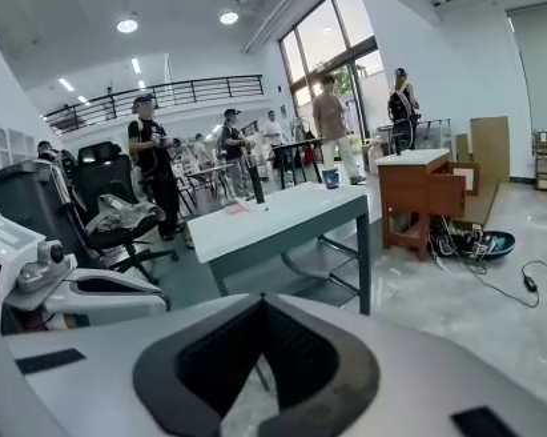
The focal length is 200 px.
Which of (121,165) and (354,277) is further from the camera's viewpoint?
(121,165)

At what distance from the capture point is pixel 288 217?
657 mm

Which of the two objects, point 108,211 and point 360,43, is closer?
point 108,211

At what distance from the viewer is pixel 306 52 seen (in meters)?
4.615

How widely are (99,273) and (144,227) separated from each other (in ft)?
4.198

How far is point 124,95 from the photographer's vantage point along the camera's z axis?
4504mm

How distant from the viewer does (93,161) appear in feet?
4.191

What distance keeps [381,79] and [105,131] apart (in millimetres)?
7323

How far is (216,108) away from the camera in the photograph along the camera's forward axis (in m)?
5.750

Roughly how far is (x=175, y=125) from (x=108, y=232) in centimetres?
547.5

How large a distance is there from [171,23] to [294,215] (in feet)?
24.793

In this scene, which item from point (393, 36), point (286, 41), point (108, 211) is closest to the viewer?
point (108, 211)

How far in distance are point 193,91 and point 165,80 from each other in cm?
96.4

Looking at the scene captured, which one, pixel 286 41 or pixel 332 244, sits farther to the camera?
pixel 286 41

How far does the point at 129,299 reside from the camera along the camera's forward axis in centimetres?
14.8

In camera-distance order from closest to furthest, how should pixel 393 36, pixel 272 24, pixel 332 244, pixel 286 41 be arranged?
pixel 332 244 → pixel 393 36 → pixel 272 24 → pixel 286 41

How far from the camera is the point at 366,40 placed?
122.86 inches

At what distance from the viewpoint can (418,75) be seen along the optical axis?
99.02 inches

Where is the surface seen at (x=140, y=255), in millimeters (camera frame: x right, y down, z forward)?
(-1070, 315, 1449)

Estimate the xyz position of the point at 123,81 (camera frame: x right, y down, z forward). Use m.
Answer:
(-4.595, -4.055, 4.397)

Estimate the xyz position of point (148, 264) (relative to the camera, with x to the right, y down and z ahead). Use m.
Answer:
(-1.131, 0.438, 1.649)

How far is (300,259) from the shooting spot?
1090 mm

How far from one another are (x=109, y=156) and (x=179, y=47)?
6.051 meters
